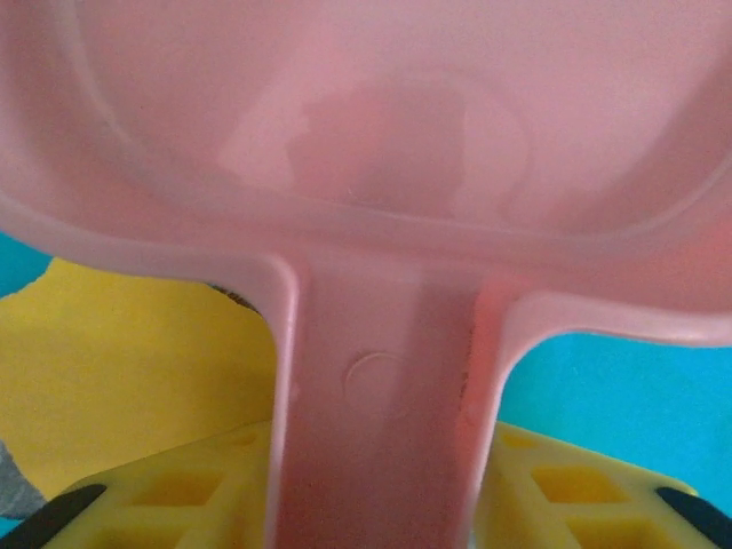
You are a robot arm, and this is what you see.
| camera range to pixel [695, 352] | 9 centimetres |
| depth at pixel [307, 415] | 6 centimetres |
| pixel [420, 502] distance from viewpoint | 6 centimetres |
